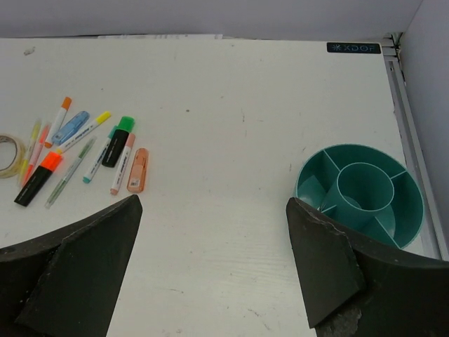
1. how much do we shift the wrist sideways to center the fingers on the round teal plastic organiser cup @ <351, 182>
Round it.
Right by 17 cm
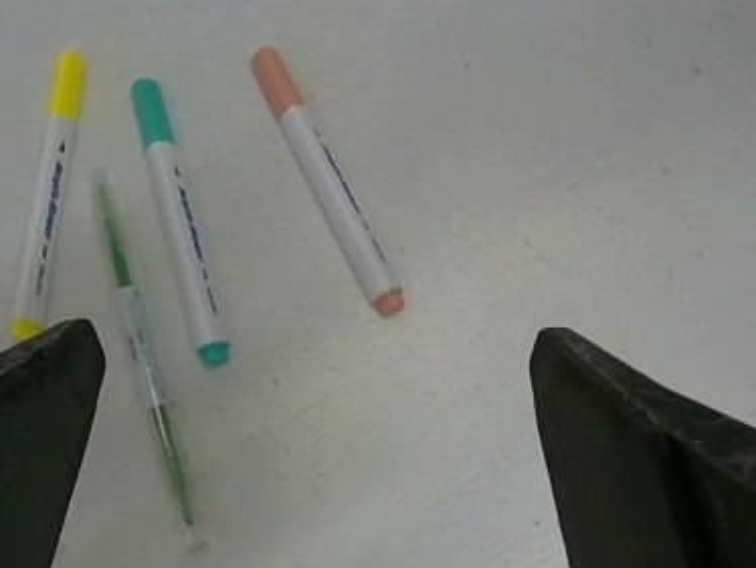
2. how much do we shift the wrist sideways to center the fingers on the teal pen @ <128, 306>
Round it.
Left by 8 cm
